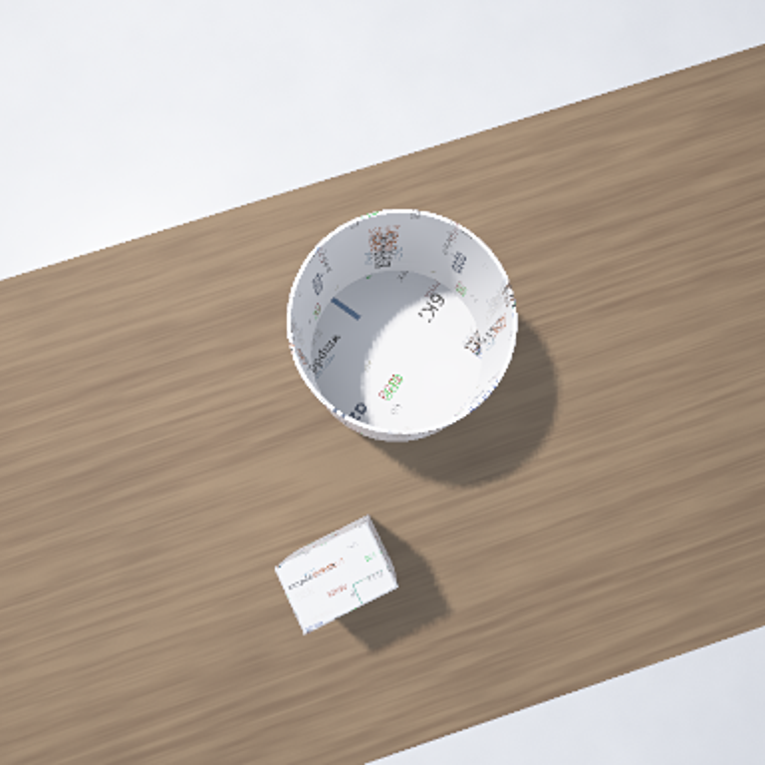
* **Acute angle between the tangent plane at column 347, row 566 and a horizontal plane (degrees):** 0
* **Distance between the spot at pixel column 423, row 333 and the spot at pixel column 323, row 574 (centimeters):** 14.2
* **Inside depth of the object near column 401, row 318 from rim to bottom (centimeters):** 7.7
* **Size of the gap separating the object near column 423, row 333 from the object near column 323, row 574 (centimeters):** 3.7
